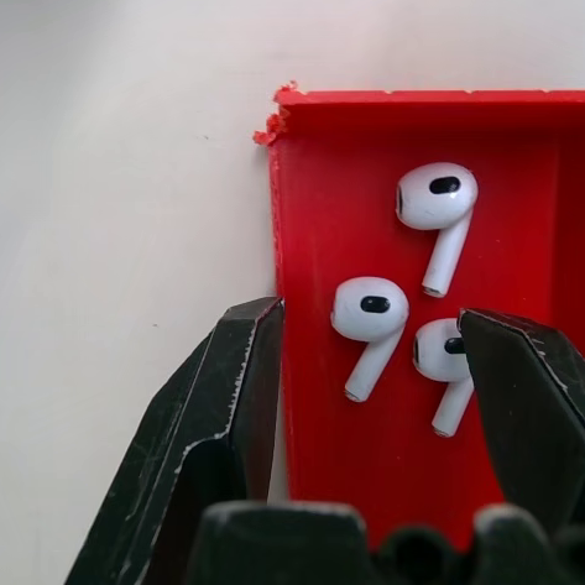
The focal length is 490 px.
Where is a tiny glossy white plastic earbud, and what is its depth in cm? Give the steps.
Pixel: (437, 194)
Endpoints: (399, 218), (466, 236)
Span in pixels = √((466 - 399)² + (236 - 218)²) = 69 px
Physical span ≈ 1.7 cm
Distance from the camera = focal length · physical span / span in pixels = 490 · 1.7 / 69 = 12.1 cm
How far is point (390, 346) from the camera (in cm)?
11.5
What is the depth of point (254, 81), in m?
0.11
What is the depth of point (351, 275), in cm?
11.7
